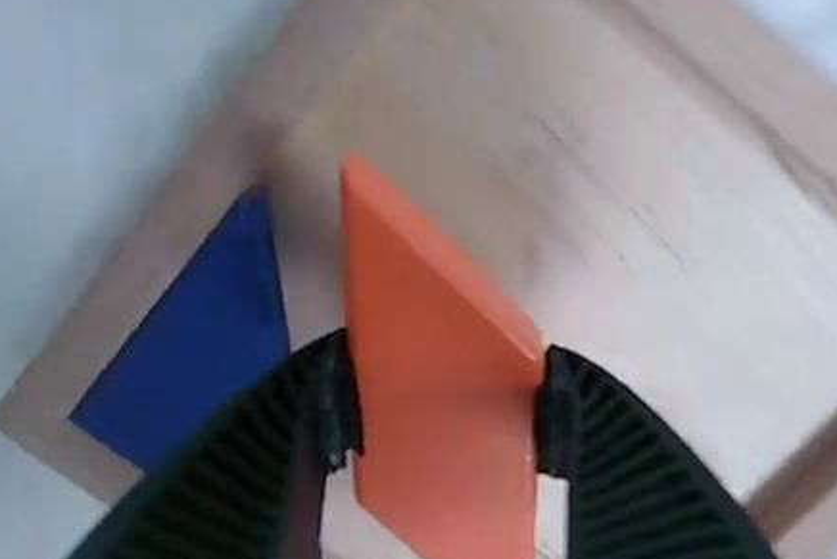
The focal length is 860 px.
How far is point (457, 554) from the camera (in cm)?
13.1
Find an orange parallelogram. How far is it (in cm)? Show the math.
Position in the image: (427, 291)
Edge pixels: (359, 404), (539, 393)
Apparent size = sqrt((539 - 359)^2 + (404 - 393)^2) = 180 px
True size ≈ 2.5 cm
Depth = focal length * true size / apparent size = 860 * 2.5 / 180 = 11.9 cm
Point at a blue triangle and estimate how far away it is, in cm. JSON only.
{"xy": [202, 350], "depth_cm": 13.8}
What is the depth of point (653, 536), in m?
0.087
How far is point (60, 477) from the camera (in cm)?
14.9
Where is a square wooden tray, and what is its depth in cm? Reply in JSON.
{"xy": [730, 58], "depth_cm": 12.6}
